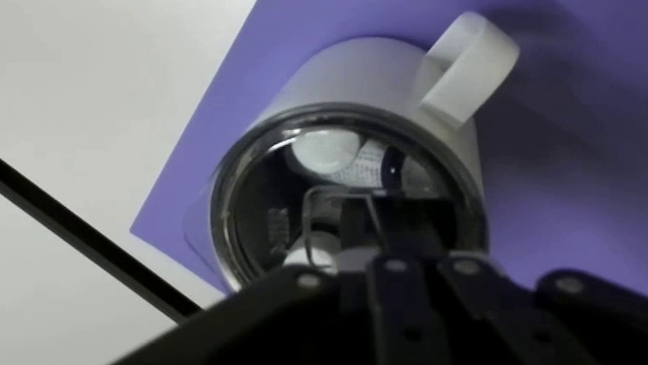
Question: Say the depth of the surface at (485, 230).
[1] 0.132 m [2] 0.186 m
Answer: 2

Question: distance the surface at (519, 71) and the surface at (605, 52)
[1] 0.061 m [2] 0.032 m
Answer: 2

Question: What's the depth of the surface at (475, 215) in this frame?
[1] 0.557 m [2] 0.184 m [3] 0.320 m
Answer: 2

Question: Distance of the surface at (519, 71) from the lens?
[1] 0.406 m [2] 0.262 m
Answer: 2

